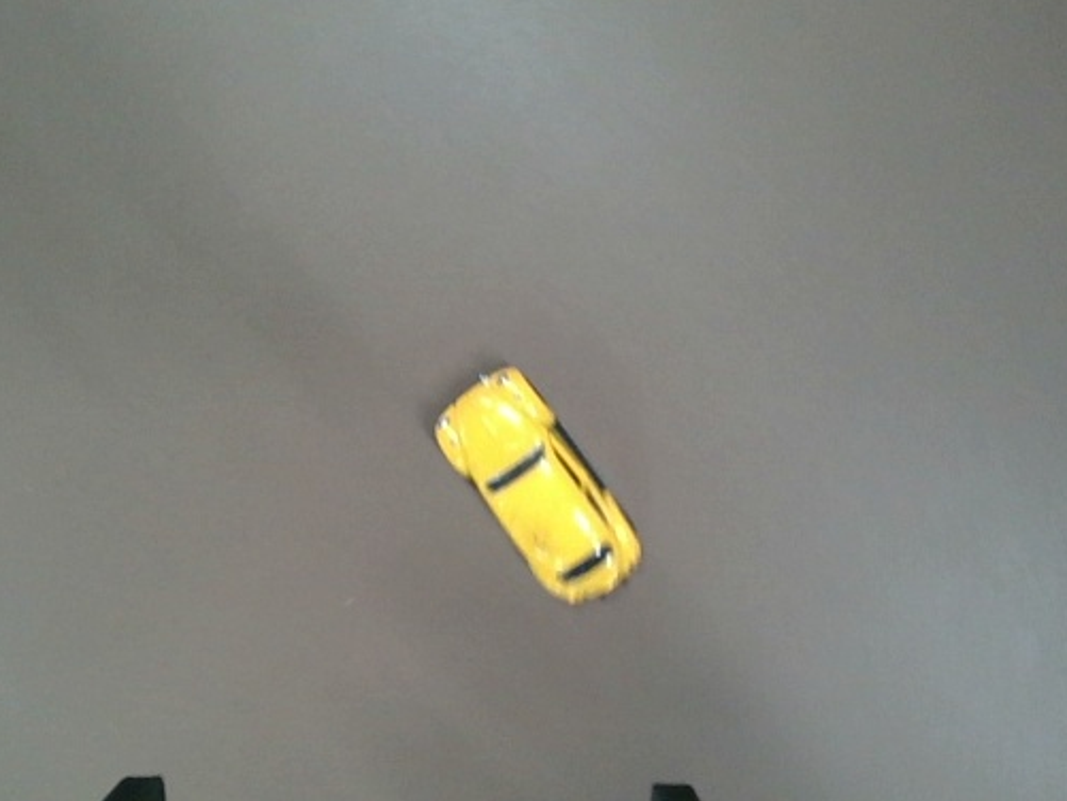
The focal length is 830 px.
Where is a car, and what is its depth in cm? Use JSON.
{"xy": [537, 484], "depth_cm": 33.5}
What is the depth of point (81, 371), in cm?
38.4
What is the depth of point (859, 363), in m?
0.341
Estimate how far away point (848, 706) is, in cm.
37.1
